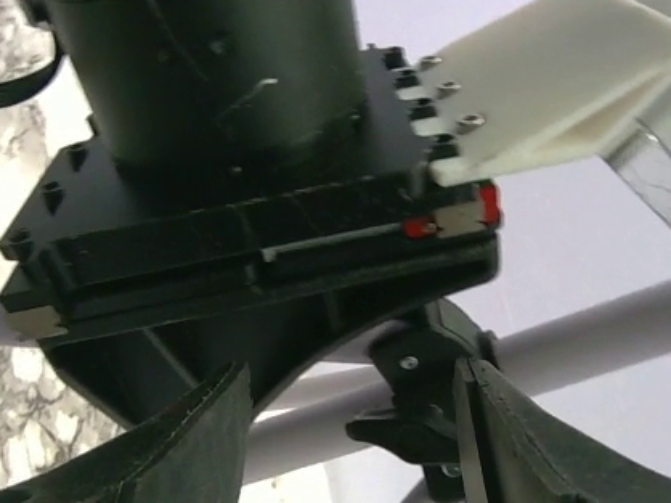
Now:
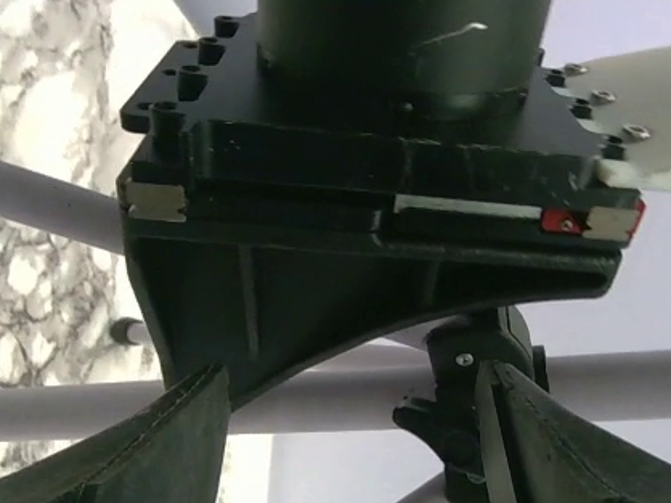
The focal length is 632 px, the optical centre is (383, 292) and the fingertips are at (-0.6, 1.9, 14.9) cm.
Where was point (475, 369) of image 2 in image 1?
[442, 369]
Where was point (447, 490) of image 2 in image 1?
[429, 490]
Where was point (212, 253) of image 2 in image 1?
[129, 338]
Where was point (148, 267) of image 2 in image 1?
[78, 367]
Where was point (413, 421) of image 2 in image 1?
[367, 432]
